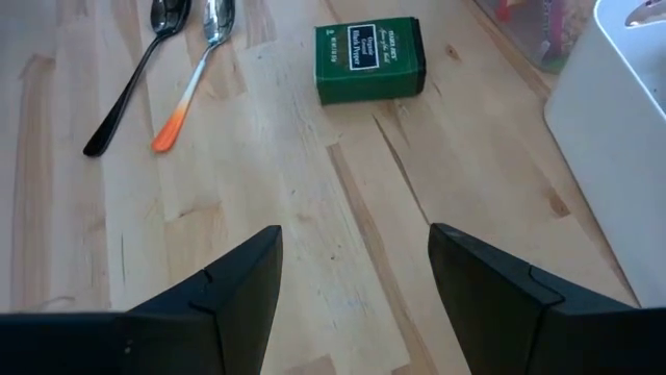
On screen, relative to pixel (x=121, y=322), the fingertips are higher.
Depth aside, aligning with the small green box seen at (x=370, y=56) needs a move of 1 inch right and 2 inches up.
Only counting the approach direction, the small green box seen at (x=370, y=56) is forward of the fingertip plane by 7 inches.
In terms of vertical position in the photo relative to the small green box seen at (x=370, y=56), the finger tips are further down.
